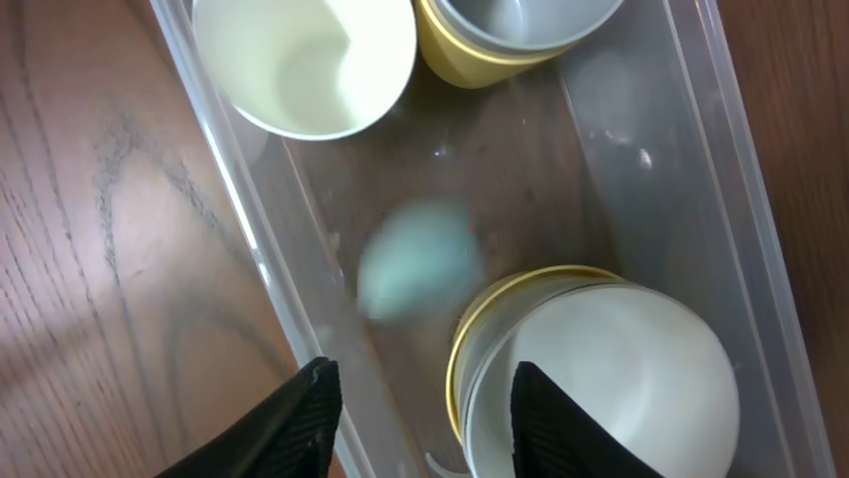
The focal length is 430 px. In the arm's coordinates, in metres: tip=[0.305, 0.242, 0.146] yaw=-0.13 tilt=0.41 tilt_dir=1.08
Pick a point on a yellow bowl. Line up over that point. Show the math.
Yellow bowl: pixel (455, 53)
Spot straight below the gripper: (381, 284)
Gap right in the picture ≈ 0.026 m
Gap up in the picture ≈ 0.104 m
Picture right, in the arm's axes = (cos(yaw), sin(yaw)) = (cos(-0.13), sin(-0.13)) = (0.992, -0.130)
Picture up, in the arm's axes = (-sin(yaw), cos(yaw)) = (0.130, 0.992)
Move = gap right · picture right + gap up · picture up = 0.026 · (0.992, -0.130) + 0.104 · (0.130, 0.992) = (0.039, 0.100) m
Target = tip + move = (0.305, 0.242) + (0.039, 0.100) = (0.344, 0.342) m
Length of the move = √(0.039² + 0.100²) = 0.107 m
Lined up before the move (within 0.02 m)? 0.107 ≥ 0.02, so no
